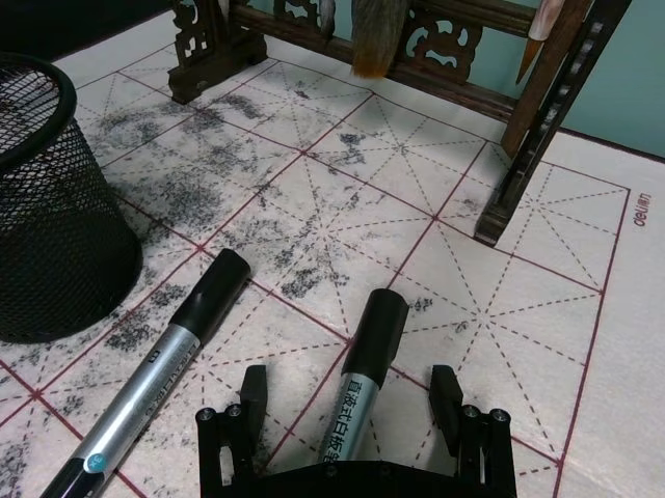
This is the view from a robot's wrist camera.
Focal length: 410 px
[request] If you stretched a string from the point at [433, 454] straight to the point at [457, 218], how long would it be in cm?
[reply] 13.9 centimetres
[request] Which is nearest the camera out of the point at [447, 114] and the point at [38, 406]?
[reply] the point at [38, 406]
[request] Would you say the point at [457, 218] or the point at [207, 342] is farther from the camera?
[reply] the point at [457, 218]
